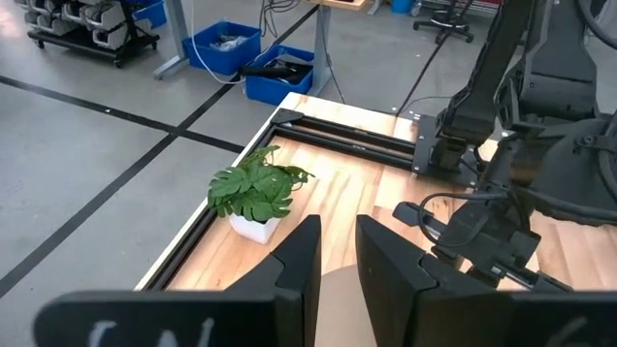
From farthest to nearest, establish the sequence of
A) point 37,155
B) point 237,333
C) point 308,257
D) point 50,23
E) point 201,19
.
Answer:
point 201,19
point 50,23
point 37,155
point 308,257
point 237,333

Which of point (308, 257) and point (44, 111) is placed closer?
point (308, 257)

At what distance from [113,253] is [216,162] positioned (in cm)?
70.8

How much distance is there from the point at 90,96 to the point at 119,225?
1.310m

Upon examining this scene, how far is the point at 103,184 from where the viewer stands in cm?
168.0

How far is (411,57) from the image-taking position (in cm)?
305.7

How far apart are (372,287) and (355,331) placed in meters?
0.376

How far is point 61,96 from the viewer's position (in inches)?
88.68

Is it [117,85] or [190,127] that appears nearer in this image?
[190,127]

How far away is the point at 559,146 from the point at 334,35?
3.412m

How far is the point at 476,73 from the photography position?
497 millimetres

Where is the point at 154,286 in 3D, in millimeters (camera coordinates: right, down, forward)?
(-214, 157, 434)

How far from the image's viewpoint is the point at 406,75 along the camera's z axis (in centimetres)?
280.5

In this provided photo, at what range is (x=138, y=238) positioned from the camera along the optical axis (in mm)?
1454

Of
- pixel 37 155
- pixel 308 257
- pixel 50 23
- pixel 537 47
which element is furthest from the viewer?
pixel 50 23

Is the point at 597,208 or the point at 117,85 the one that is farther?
the point at 117,85

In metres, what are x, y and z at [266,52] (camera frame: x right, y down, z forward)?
(-0.333, -0.954, 2.485)

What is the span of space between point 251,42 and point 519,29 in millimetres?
2488

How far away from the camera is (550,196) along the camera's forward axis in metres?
0.231

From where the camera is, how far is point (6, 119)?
6.645 feet

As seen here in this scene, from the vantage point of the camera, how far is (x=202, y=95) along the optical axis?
2380mm

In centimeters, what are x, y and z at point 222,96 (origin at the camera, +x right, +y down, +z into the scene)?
(-65.0, -58.4, 238.5)

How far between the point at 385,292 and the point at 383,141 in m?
0.627
